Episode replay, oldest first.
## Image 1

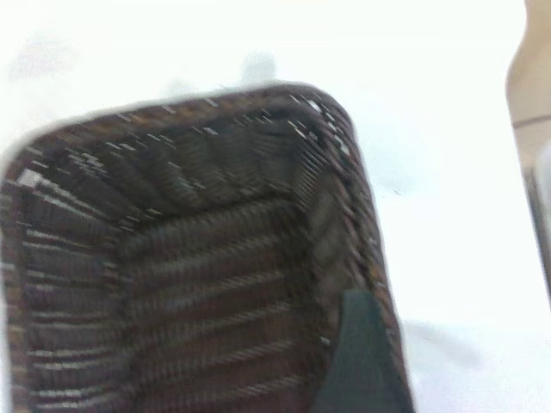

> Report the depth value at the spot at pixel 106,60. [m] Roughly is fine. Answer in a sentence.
That's 0.44 m.
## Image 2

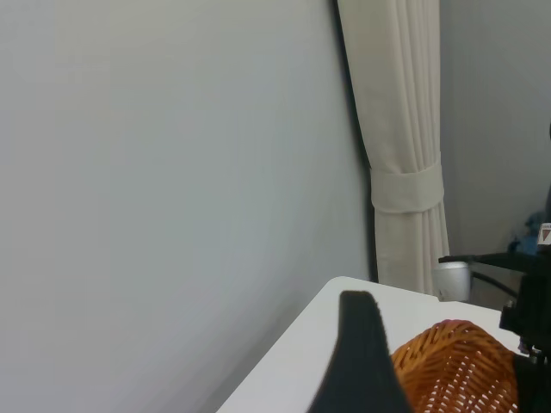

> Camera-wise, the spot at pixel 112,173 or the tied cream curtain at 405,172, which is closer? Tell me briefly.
The spot at pixel 112,173.
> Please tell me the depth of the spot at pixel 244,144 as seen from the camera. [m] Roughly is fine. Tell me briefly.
1.00 m or so.
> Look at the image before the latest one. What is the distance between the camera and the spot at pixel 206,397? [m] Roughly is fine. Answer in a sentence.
The depth is 0.35 m.
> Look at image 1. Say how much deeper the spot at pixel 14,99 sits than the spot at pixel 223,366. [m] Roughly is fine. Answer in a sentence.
The gap is 0.09 m.
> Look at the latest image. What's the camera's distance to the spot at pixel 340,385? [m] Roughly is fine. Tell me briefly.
Roughly 0.09 m from the viewpoint.
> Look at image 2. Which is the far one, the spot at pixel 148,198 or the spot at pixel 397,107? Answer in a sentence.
I think the spot at pixel 397,107.
